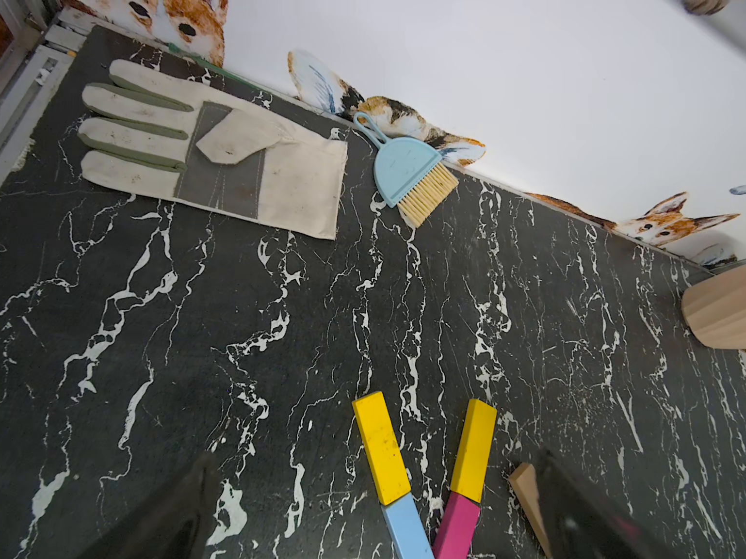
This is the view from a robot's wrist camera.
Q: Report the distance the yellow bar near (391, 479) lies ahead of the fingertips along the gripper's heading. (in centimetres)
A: Ignoring sideways offset, the yellow bar near (391, 479) is ahead of the fingertips along the gripper's axis by 13.1 cm.
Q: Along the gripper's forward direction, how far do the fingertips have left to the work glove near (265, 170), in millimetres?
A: The forward offset of the work glove near (265, 170) from the gripper's fingertips along the gripper's pointing direction is 308 mm.
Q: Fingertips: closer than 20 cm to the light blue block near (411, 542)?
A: No
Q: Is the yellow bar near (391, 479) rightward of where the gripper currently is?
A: Yes
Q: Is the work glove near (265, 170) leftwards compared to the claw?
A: Yes
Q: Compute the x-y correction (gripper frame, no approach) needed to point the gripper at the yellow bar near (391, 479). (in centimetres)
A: Aligning the claw with the yellow bar near (391, 479) in the gripper frame takes 1.1 cm to the right and 20.1 cm down.
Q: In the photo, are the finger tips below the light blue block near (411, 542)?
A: No.
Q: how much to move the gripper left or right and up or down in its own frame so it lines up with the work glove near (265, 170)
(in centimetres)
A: Aligning the claw with the work glove near (265, 170) in the tool frame takes 12.5 cm to the left and 3.0 cm up.
